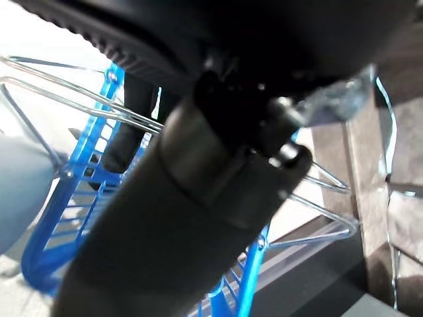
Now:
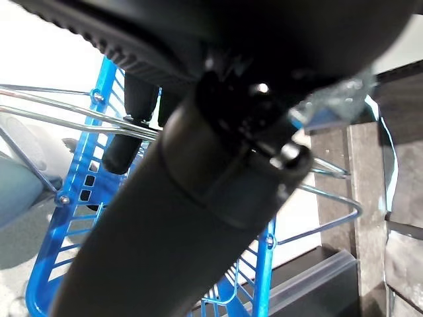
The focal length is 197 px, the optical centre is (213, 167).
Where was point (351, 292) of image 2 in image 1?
[356, 253]
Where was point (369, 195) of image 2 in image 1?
[368, 159]
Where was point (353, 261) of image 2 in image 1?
[355, 224]
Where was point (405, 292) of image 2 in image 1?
[409, 249]
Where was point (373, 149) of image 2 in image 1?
[369, 112]
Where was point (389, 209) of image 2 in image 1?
[389, 170]
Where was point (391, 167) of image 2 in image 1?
[389, 129]
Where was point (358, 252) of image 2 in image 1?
[360, 215]
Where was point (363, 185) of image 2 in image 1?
[362, 149]
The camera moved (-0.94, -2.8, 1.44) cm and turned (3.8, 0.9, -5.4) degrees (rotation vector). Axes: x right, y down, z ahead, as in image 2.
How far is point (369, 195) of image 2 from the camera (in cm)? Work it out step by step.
Match in image 1: (368, 159)
Lens distortion: small
Without the rotation = (368, 159) rotated by (-3.8, -0.9, 5.4) degrees = (363, 186)
Disparity in y = 186 − 195 = -9 px, too small to triangulate
Estimated depth ≈ 60.9 cm
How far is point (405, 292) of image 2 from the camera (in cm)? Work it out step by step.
Match in image 1: (409, 249)
Lens distortion: too large to triangulate
Estimated depth ≈ 62.9 cm
